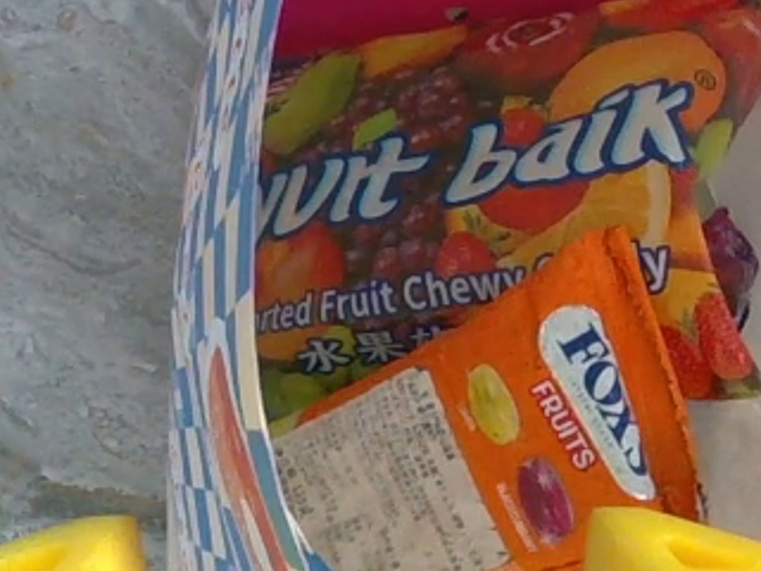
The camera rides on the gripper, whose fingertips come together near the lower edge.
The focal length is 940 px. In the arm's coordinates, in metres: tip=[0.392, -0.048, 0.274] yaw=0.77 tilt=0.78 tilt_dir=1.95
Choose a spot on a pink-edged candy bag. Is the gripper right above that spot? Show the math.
Pink-edged candy bag: at (526, 115)
Where the gripper would land: (105, 489)
Error right in the picture: about 0.091 m
Error up in the picture: about 0.101 m
Picture right, in the arm's axes = (cos(yaw), sin(yaw)) = (cos(0.77), sin(0.77)) = (0.718, 0.696)
Picture up, in the arm's axes = (-sin(yaw), cos(yaw)) = (-0.696, 0.718)
Move = error right * picture right + error up * picture up = 0.091 * (0.718, 0.696) + 0.101 * (-0.696, 0.718) = (-0.005, 0.136) m
Target = tip + move = (0.392, -0.048) + (-0.005, 0.136) = (0.387, 0.088) m
Distance to move = sqrt((-0.005)^2 + 0.136^2) = 0.136 m
Lined up (within 0.02 m)? 0.136 >= 0.02, so no
